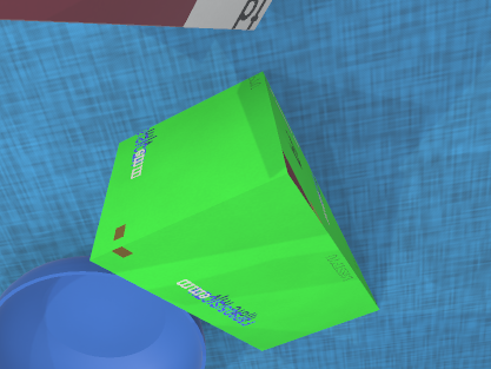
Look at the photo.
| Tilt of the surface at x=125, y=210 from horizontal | 90 degrees |
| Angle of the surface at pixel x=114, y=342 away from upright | 90 degrees |
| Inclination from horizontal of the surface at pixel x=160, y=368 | 42 degrees |
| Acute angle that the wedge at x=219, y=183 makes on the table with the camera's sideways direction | 64 degrees |
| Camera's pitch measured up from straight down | 32 degrees |
